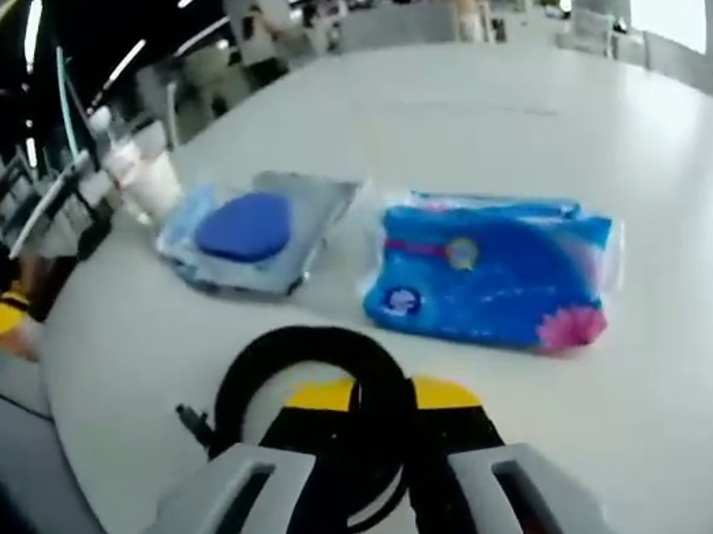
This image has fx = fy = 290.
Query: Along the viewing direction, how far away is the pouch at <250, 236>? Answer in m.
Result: 0.213
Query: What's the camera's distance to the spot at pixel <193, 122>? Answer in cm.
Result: 317.3
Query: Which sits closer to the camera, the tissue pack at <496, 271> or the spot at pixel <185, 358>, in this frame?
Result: tissue pack at <496, 271>
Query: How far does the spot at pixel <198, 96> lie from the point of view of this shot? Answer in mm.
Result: 3000
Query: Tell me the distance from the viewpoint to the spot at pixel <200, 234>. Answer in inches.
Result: 9.4
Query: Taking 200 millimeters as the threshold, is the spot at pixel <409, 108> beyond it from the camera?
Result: yes
